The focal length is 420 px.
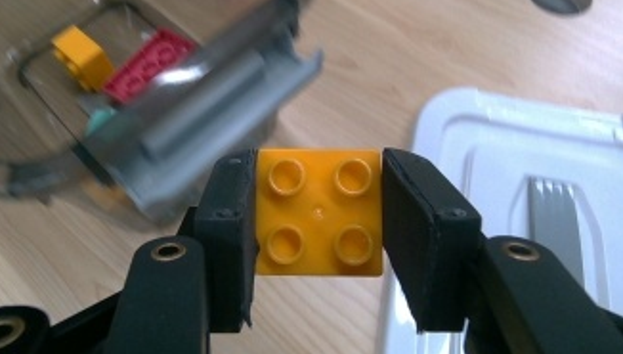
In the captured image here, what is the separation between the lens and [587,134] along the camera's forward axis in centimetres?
27.4

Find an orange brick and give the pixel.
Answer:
(320, 211)

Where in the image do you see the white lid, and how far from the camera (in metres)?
[494, 198], 0.255 metres

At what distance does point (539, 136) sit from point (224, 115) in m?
0.214

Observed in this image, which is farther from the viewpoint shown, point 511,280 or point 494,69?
point 494,69

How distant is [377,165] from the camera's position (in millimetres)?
98

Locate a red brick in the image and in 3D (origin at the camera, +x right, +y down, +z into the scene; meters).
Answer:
[150,66], at (-0.112, -0.077, 0.279)

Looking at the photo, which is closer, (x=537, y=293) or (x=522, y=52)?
(x=537, y=293)

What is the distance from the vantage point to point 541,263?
6.7 cm

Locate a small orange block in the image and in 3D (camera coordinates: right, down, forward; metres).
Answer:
(81, 52), at (-0.149, -0.080, 0.256)

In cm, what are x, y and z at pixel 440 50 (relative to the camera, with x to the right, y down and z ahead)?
(9.5, -9.4, 31.0)

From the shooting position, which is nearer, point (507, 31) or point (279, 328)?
point (279, 328)

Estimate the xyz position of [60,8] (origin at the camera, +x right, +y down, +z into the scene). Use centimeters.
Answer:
(-20.5, -13.7, 31.8)

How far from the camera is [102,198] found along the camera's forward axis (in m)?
0.229

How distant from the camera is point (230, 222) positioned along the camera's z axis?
71mm

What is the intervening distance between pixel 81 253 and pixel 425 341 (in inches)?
7.92

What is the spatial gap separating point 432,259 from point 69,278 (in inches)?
9.23

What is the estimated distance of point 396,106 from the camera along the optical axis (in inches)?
11.38

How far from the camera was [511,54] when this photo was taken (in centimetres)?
31.0

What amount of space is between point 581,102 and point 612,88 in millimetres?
27

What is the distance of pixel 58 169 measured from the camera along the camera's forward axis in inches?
4.95
